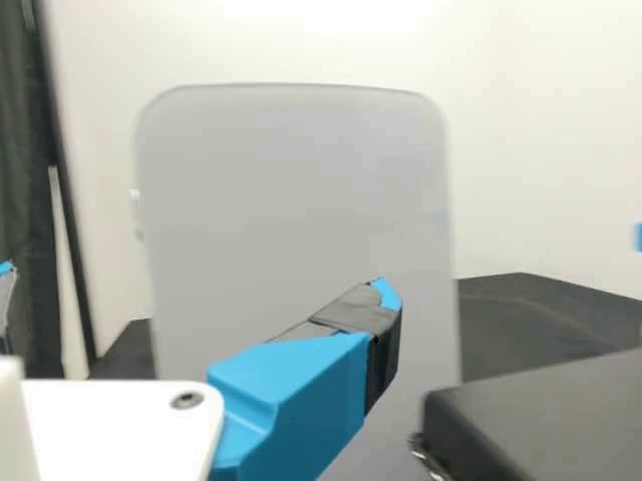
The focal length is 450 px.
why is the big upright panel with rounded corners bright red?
it isn't red, it's pale grey

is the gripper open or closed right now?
looks open, though only one finger is clearly visible

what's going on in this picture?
a blue and black gripper finger is in front of an upright pale grey panel with rounded corners, with dark surfaces and a white wall behind it.

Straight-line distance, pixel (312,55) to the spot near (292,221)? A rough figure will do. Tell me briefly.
Somewhere around 32 inches.

